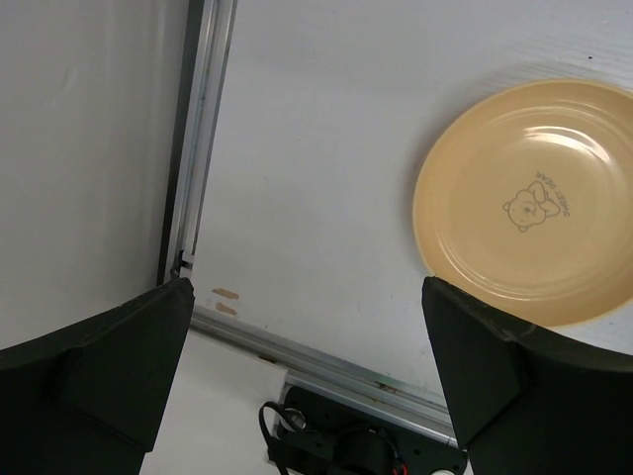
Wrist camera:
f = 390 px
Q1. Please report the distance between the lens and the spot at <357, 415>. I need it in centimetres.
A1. 41.3 cm

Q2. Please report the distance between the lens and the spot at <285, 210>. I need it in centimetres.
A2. 38.5 cm

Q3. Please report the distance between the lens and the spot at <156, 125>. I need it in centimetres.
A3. 42.1 cm

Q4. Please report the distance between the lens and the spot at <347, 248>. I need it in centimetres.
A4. 37.7 cm

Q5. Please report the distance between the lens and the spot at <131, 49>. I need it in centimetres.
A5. 36.1 cm

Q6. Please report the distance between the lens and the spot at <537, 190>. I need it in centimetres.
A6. 31.8 cm

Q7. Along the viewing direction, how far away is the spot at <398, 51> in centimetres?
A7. 32.7 cm

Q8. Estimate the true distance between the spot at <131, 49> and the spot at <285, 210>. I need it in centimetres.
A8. 20.8 cm

